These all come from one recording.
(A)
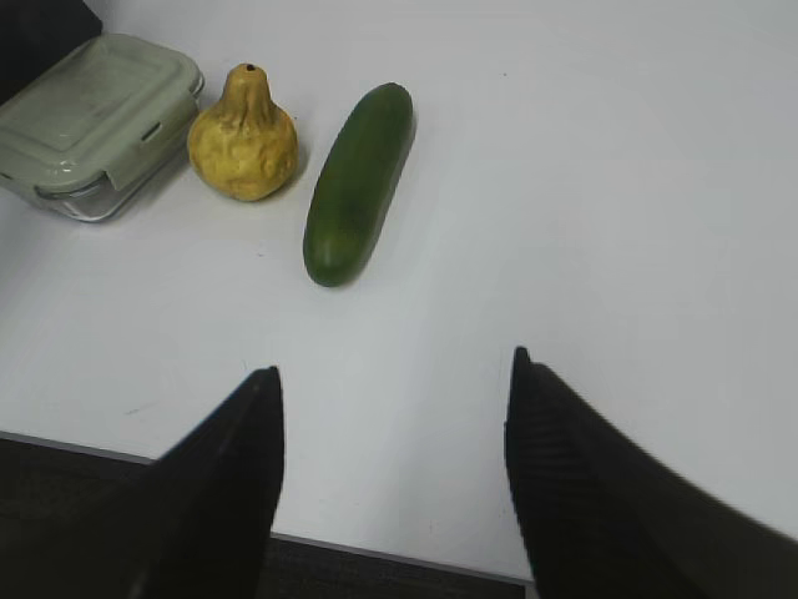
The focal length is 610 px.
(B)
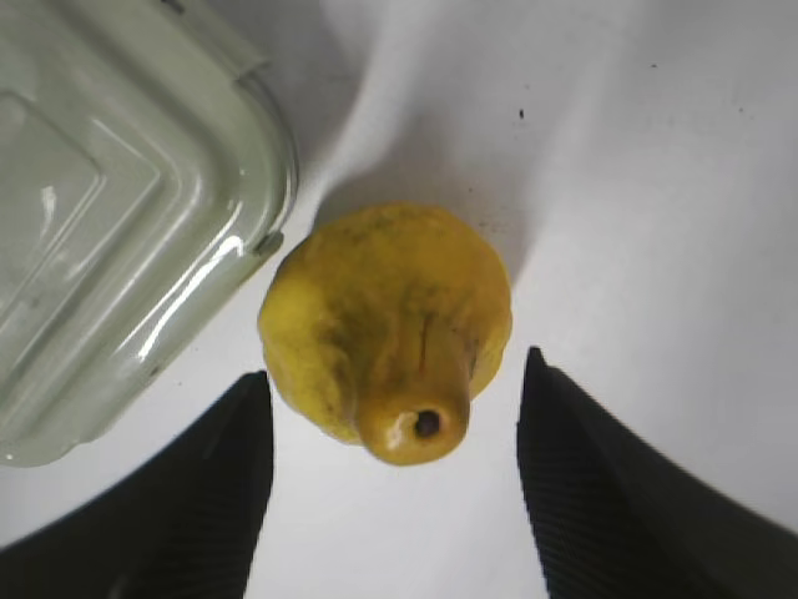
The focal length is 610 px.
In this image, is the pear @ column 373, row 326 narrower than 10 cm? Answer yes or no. yes
